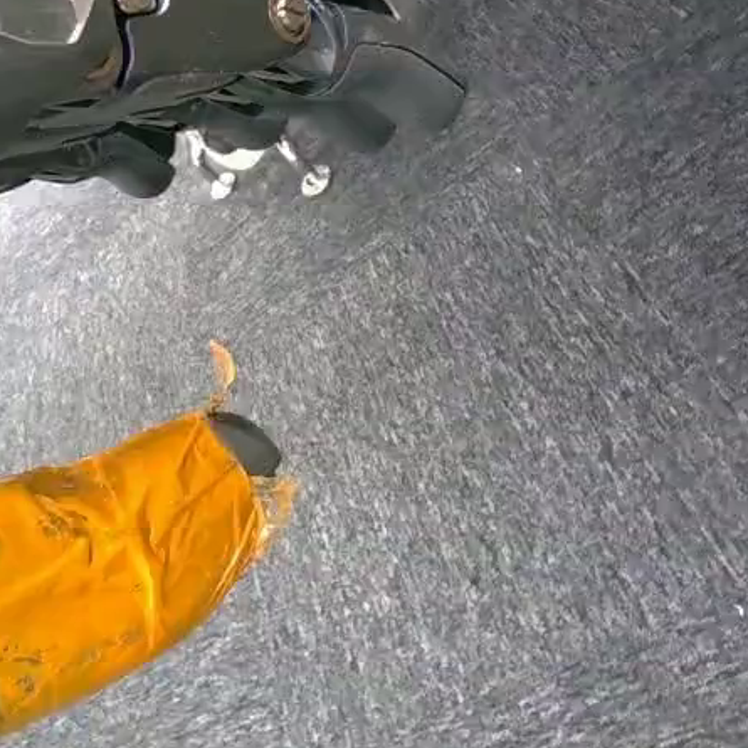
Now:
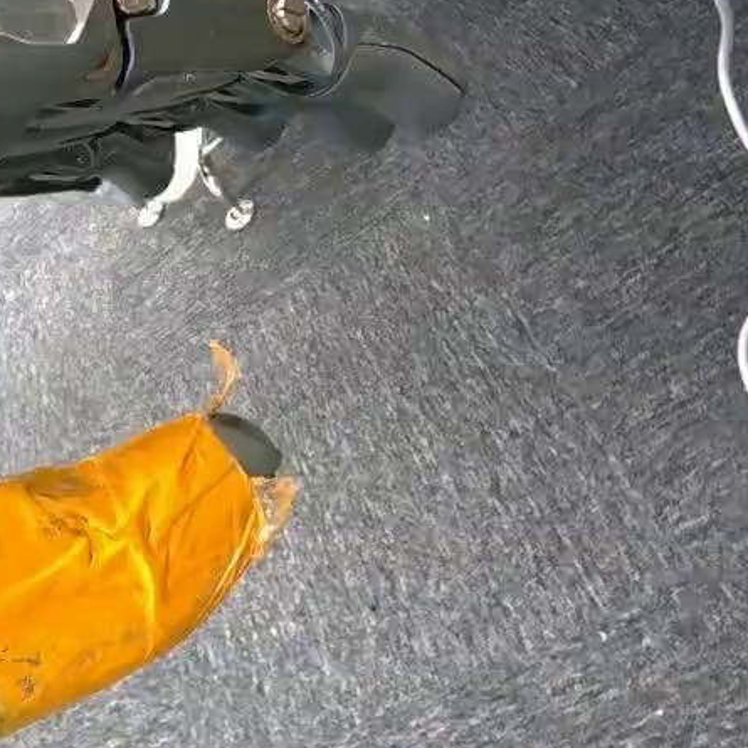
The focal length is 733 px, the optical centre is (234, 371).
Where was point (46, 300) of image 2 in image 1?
[120, 279]
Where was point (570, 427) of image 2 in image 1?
[692, 384]
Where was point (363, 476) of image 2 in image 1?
[458, 443]
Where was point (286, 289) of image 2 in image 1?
[367, 254]
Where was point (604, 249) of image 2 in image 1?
[724, 190]
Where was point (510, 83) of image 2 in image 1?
[608, 20]
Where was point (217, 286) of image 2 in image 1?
[295, 255]
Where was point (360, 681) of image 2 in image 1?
[462, 657]
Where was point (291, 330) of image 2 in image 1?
[374, 295]
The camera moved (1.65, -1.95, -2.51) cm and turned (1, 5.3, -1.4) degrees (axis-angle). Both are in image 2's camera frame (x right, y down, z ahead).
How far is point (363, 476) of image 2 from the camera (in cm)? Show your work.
Match in image 1: (458, 443)
Lens distortion: small
With the camera's turn undone = (458, 443) rotated by (-1, -5.3, 1.4) degrees = (384, 459)
Shift in x = 384 - 363 = 21 px
Pixels from centre = 384 - 234 = 150 px
Depth = (focal length * move right - pixels from centre * move ahead) / shift = (733 * 1.65 - 150 * (-2.51)) / 21 = (1209.45 - (-376.5)) / 21 = 1585.95 / 21 = 75.5 cm
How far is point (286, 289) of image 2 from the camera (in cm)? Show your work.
Match in image 1: (367, 254)
Lens distortion: small
With the camera's turn undone = (367, 254) rotated by (-1, -5.3, 1.4) degrees = (300, 271)
Shift in y = 271 - 289 = -18 px
Pixels from centre = 271 - 371 = -100 px
Depth = (focal length * move down - pixels from centre * move ahead) / shift = (733 * (-1.95) - (-100) * (-2.51)) / (-18) = (-1429.35 - 251) / (-18) = -1680.35 / (-18) = 93.4 cm
